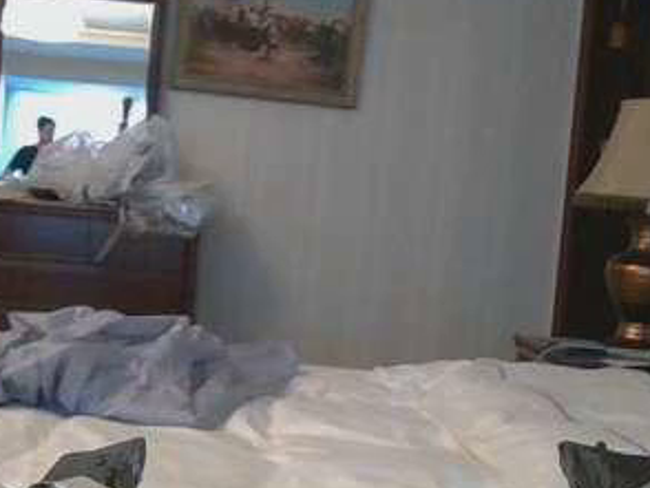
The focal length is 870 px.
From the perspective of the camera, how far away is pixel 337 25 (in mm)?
3733

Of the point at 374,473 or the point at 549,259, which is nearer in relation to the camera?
the point at 374,473

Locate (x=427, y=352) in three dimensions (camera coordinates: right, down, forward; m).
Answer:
(0.453, 0.479, 3.830)

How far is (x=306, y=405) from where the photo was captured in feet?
4.593

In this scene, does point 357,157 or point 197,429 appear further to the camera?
point 357,157

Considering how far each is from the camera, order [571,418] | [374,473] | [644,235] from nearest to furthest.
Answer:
[374,473]
[571,418]
[644,235]

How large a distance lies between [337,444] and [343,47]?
2.821 m

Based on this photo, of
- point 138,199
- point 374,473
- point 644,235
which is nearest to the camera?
point 374,473

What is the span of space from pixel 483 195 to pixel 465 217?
125 mm

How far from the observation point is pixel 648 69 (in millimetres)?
3611

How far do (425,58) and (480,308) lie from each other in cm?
112.3

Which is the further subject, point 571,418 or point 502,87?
point 502,87

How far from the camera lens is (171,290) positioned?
321.9cm

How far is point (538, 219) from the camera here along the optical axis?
151.96 inches

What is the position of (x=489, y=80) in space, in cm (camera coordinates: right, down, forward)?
(72.0, -71.7, 381.6)

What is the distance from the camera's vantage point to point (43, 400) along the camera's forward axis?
3.931ft

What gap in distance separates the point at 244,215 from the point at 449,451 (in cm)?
269.2

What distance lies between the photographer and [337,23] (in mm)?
3733

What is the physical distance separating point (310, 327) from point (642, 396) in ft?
7.930

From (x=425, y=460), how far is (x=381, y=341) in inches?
108.85

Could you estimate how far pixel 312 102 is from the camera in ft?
12.271

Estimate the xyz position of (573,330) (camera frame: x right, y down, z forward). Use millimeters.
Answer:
(1066, 371, 3726)

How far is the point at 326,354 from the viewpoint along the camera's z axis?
12.425 feet
